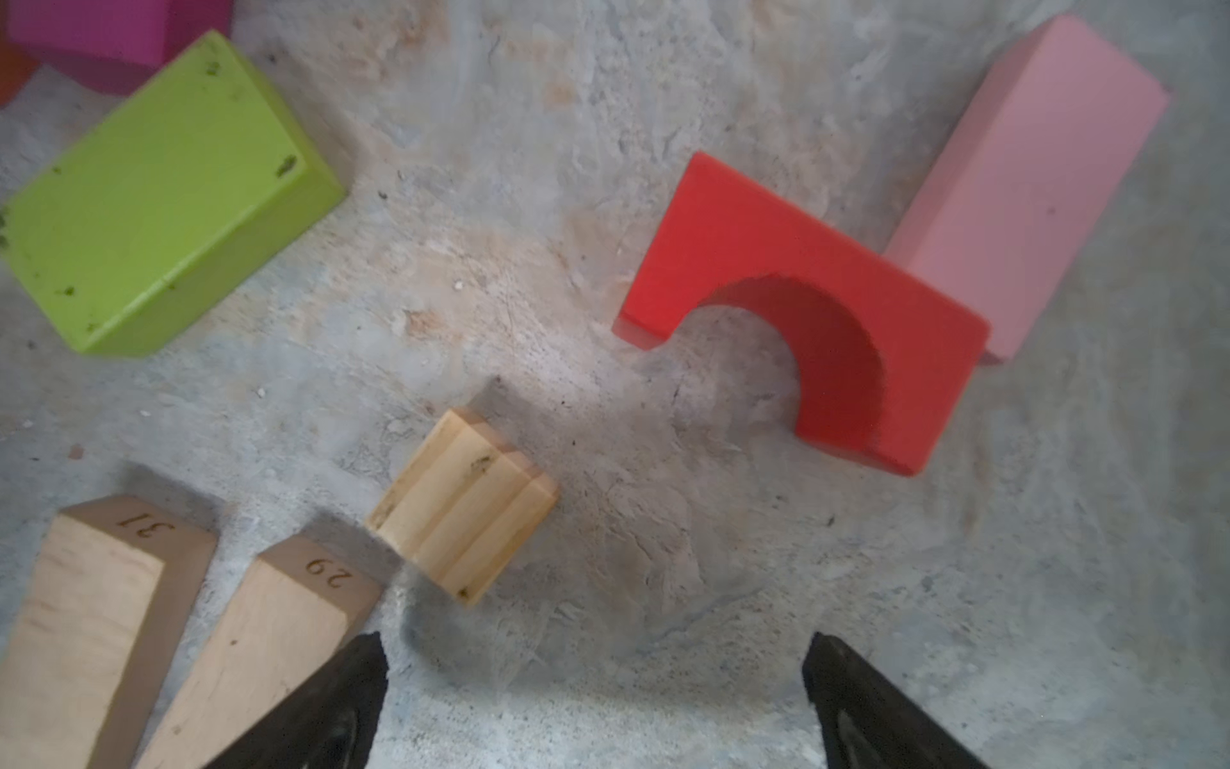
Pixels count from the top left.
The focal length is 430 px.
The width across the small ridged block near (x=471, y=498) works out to 28 mm.
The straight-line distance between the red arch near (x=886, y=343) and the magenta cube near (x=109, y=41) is 154 mm.
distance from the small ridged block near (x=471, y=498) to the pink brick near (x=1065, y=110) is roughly 142 mm
